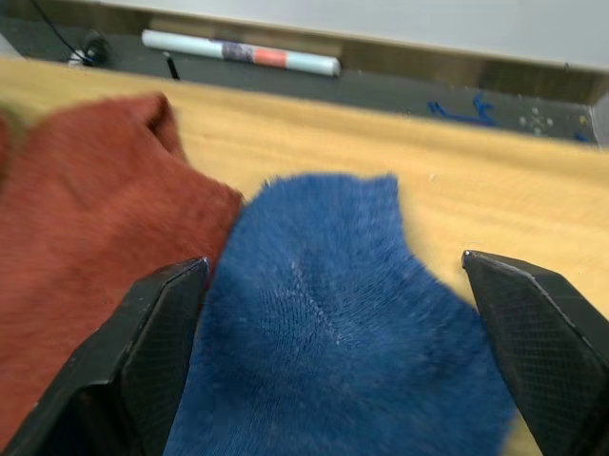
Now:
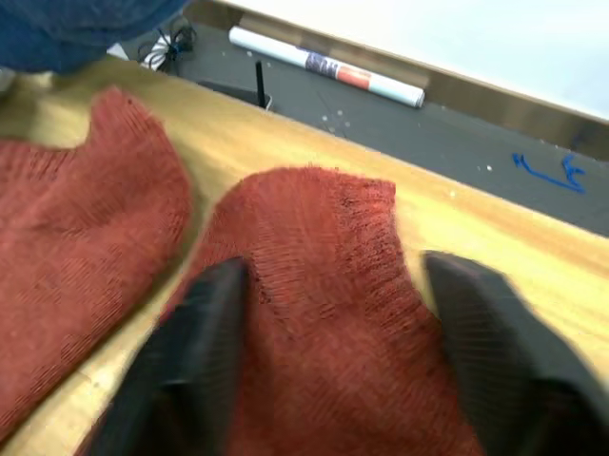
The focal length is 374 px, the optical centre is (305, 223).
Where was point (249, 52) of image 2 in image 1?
[166, 52]
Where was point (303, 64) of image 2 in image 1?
[220, 54]
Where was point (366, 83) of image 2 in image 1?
[283, 61]
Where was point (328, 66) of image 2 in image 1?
[244, 52]
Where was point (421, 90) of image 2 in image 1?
[335, 59]
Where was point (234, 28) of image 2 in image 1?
[145, 32]
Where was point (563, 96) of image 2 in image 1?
[460, 40]
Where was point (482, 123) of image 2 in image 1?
[398, 79]
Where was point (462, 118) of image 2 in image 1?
[379, 78]
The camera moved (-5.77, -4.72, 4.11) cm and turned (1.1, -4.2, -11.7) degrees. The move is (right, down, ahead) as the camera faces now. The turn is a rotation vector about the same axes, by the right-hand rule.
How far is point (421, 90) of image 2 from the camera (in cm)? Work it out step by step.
Same point in image 1: (335, 59)
Lens distortion: small
Corrected for the turn = (335, 59) rotated by (-1.1, 4.2, 11.7) degrees = (394, 78)
Shift in x = 394 - 421 = -27 px
Pixels from centre = 394 - 305 = 89 px
Depth = (focal length * move right - pixels from centre * move ahead) / shift = (374 * (-5.77) - 89 * 4.11) / (-27) = (-2157.98 - 365.79) / (-27) = -2523.77 / (-27) = 93.5 cm
